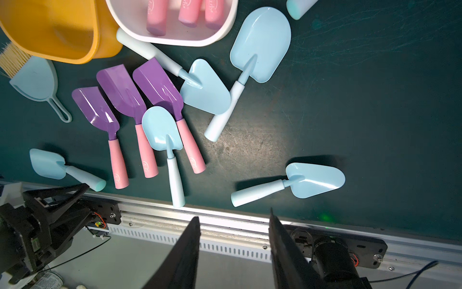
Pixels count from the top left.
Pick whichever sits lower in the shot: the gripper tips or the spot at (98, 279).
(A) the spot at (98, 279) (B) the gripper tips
(A) the spot at (98, 279)
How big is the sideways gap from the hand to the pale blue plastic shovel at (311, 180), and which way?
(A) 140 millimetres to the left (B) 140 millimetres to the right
(B) 140 millimetres to the right
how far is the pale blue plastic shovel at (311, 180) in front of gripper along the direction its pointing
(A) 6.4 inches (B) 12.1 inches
(A) 6.4 inches
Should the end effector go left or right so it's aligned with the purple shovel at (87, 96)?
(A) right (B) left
(B) left
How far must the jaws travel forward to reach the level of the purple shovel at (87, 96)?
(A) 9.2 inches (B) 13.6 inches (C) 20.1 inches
(A) 9.2 inches
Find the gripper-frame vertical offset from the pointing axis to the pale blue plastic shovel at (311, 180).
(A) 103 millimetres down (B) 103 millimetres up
(A) 103 millimetres down
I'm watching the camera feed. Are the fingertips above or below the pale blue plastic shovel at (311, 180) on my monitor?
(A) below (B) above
(A) below
